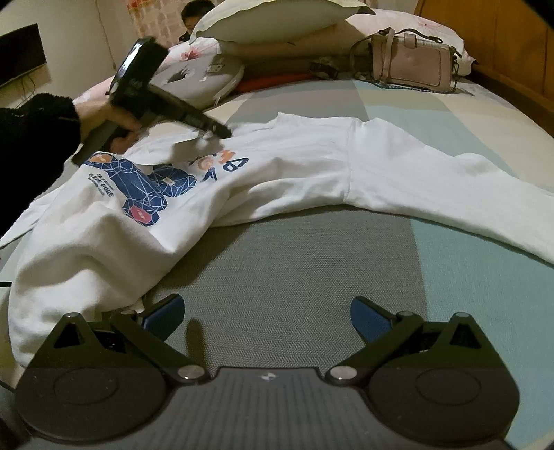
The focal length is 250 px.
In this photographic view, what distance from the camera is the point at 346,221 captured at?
19.7cm

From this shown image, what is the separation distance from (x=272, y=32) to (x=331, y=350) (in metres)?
0.703

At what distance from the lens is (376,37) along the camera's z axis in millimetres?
448

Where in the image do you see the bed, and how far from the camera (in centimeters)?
(294, 262), 17.8 centimeters

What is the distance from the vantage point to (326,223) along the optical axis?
198 mm

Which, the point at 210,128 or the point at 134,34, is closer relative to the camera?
the point at 210,128

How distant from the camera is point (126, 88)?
218 mm

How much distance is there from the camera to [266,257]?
18.6cm

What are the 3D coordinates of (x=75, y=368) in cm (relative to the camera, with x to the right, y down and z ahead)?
(-4.9, 3.4, 4.6)

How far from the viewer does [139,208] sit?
205 mm

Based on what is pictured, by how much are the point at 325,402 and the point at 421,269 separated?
5.50 inches

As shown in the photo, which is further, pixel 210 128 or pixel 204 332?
pixel 210 128

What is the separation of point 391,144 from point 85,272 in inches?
11.92

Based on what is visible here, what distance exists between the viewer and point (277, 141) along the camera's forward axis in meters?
0.300

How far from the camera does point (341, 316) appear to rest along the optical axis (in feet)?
0.469

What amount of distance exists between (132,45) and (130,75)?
2810mm

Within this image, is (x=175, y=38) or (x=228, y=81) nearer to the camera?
(x=228, y=81)

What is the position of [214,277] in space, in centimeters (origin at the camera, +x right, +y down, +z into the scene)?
(-3.8, 2.9, 18.1)
